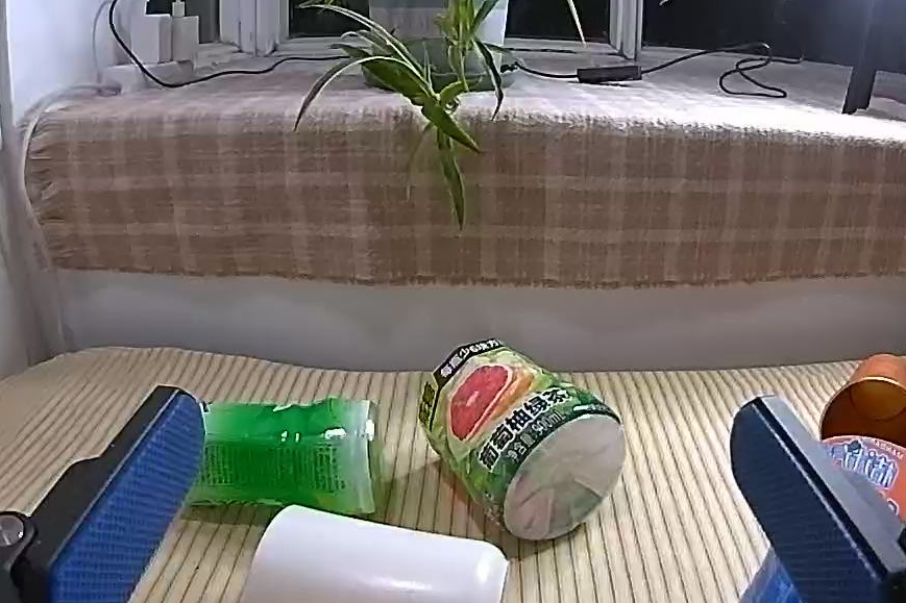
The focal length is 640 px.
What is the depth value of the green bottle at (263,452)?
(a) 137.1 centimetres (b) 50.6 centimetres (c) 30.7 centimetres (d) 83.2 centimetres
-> (c) 30.7 centimetres
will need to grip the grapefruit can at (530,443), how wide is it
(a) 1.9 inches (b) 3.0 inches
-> (b) 3.0 inches
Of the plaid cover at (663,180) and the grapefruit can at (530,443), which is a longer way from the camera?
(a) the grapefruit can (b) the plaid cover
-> (b) the plaid cover
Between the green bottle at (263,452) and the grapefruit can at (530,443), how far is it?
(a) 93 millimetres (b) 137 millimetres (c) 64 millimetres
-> (b) 137 millimetres
